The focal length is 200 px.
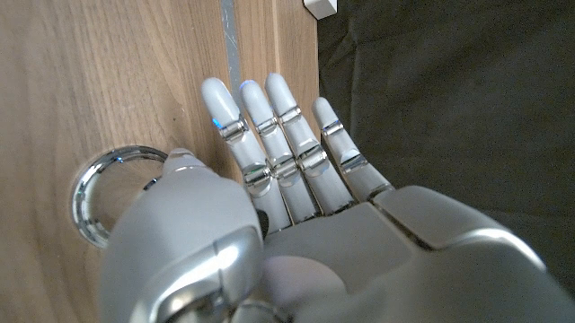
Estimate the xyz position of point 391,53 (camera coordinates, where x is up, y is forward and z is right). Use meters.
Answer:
(0.196, 0.376, 0.203)

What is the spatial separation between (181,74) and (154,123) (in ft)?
0.165

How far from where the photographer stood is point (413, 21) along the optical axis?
0.349 meters

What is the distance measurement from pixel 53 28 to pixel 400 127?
0.458 meters

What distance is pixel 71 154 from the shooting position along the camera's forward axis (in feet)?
0.418

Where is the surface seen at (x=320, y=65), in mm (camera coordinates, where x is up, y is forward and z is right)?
(213, 456, 85)

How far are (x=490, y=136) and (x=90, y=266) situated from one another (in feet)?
1.698

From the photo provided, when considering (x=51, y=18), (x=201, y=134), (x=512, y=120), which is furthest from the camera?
(x=512, y=120)

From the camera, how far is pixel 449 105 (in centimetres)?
34.6

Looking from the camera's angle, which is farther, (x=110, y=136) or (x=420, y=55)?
(x=420, y=55)

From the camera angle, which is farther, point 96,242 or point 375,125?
point 375,125

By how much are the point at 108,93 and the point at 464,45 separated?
47.0 cm

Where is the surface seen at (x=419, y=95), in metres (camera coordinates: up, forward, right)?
(0.120, 0.366, 0.249)

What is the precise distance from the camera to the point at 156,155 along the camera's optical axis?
16.6cm

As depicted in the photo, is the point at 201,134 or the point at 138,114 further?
the point at 201,134

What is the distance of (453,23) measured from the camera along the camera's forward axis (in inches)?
12.70

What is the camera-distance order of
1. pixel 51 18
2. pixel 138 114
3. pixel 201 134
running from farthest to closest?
1. pixel 201 134
2. pixel 138 114
3. pixel 51 18

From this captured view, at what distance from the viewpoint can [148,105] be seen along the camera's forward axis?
0.164m

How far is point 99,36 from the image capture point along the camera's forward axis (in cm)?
13.6

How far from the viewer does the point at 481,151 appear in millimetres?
336

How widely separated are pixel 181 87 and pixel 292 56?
0.768ft

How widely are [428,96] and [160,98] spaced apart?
1.364 feet

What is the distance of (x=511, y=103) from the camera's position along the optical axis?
0.306 m
